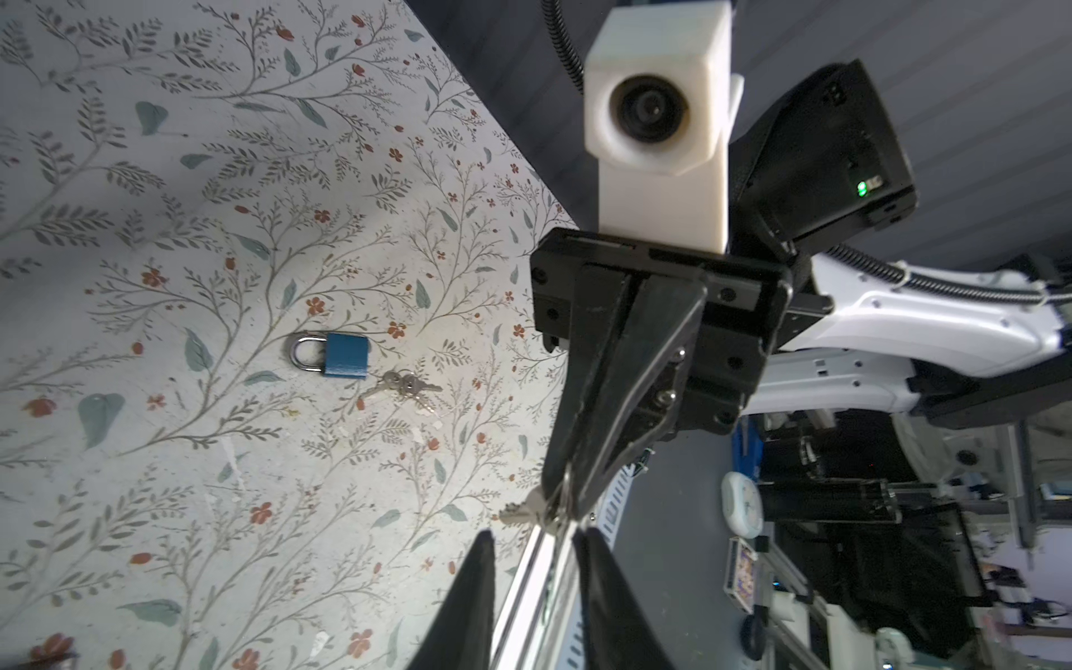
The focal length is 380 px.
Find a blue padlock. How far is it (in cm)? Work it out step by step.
Position in the image: (344, 347)
Opposite edges: (327, 375), (330, 332)
Size in the image = sqrt((330 - 327)^2 + (375 - 332)^2) = 43 px
Actual size: about 3.6 cm
Depth = focal length * actual size / size in the image = 380 * 3.6 / 43 = 31.8 cm
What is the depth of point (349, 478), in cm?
32.4
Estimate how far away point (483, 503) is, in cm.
39.6
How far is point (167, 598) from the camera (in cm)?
23.9
